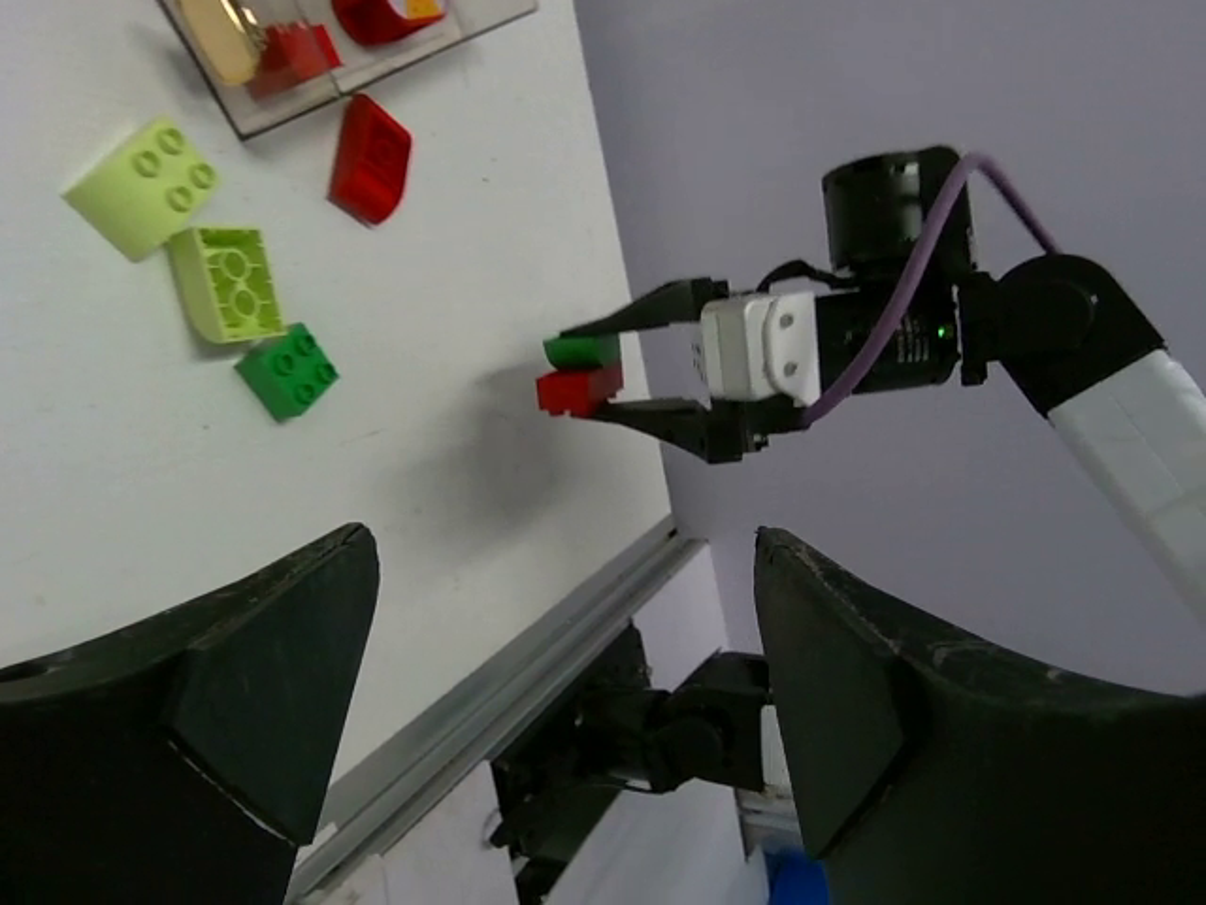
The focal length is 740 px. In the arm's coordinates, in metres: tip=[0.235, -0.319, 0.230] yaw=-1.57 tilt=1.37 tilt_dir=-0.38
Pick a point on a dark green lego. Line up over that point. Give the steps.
Dark green lego: pixel (571, 353)
Going straight down, the gripper lands at: (22, 585)
Gap right in the image ≈ 0.217 m
Gap up in the image ≈ 0.147 m
Image right, in the arm's axes = (cos(yaw), sin(yaw)) = (cos(-1.57), sin(-1.57)) = (0.001, -1.000)
Image up, in the arm's axes = (-sin(yaw), cos(yaw)) = (1.000, 0.001)
Move = gap right × image right + gap up × image up = 0.217 × (0.001, -1.000) + 0.147 × (1.000, 0.001) = (0.147, -0.217) m
Target = tip + move = (0.235, -0.319) + (0.147, -0.217) = (0.382, -0.536) m
Distance to move = √(0.147² + (-0.217)²) = 0.262 m
Lined up before the move (within 0.02 m)? 0.262 ≥ 0.02, so no
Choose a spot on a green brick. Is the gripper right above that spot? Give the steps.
Green brick: pixel (287, 372)
Going straight down, the gripper lands at: (22, 585)
Gap right in the image ≈ 0.075 m
Gap up in the image ≈ 0.098 m
Image right, in the arm's axes = (cos(yaw), sin(yaw)) = (cos(-1.57), sin(-1.57)) = (0.001, -1.000)
Image up, in the arm's axes = (-sin(yaw), cos(yaw)) = (1.000, 0.001)
Move = gap right × image right + gap up × image up = 0.075 × (0.001, -1.000) + 0.098 × (1.000, 0.001) = (0.098, -0.075) m
Target = tip + move = (0.235, -0.319) + (0.098, -0.075) = (0.333, -0.394) m
Distance to move = √(0.098² + (-0.075)²) = 0.123 m
Lined up (within 0.02 m)? 0.123 ≥ 0.02, so no
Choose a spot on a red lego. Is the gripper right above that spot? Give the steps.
Red lego: pixel (374, 142)
Going straight down, the gripper lands at: (22, 585)
Gap right in the image ≈ 0.109 m
Gap up in the image ≈ 0.240 m
Image right, in the arm's axes = (cos(yaw), sin(yaw)) = (cos(-1.57), sin(-1.57)) = (0.001, -1.000)
Image up, in the arm's axes = (-sin(yaw), cos(yaw)) = (1.000, 0.001)
Move = gap right × image right + gap up × image up = 0.109 × (0.001, -1.000) + 0.240 × (1.000, 0.001) = (0.240, -0.109) m
Target = tip + move = (0.235, -0.319) + (0.240, -0.109) = (0.475, -0.428) m
Distance to move = √(0.240² + (-0.109)²) = 0.264 m
Lined up (within 0.02 m)? 0.264 ≥ 0.02, so no
